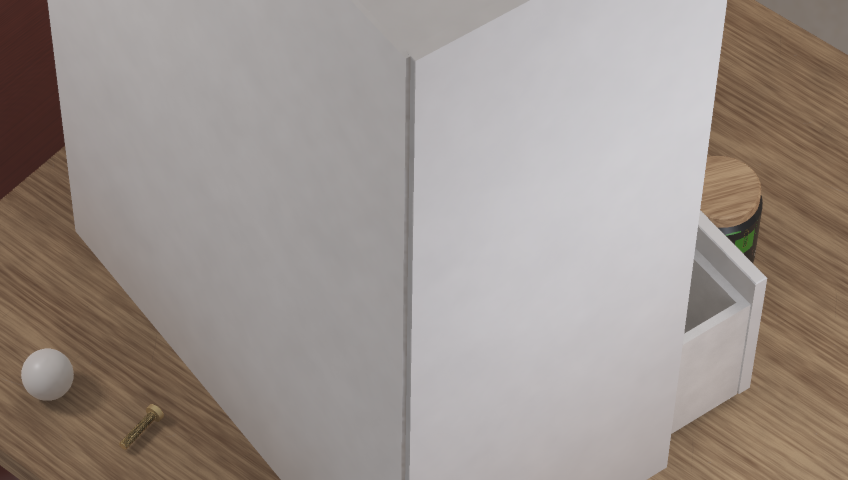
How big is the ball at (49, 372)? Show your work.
Real size ~ 4.2 cm
Edge pixels: (29, 393), (65, 356)
Size in the image = sqrt((65 - 29)**2 + (393 - 356)**2) = 52 px
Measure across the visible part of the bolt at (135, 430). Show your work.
Real size ~ 4.5 cm
Edge pixels: (120, 446), (158, 408)
Size in the image = sqrt((158 - 120)**2 + (446 - 408)**2) = 54 px
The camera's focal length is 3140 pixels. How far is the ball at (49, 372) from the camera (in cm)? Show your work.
Distance = focal length * real size / size in the image = 3140 * 4.2 / 52 = 253.6 cm
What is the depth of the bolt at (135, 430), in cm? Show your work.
Distance = focal length * real size / size in the image = 3140 * 4.5 / 54 = 261.7 cm
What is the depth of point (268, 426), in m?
2.506
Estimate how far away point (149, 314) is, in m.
2.633
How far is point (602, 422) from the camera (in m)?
2.429
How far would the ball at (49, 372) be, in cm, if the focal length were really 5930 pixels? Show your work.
Distance = focal length * real size / size in the image = 5930 * 4.2 / 52 = 479.0 cm
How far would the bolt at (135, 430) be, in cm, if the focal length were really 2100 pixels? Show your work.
Distance = focal length * real size / size in the image = 2100 * 4.5 / 54 = 175.0 cm
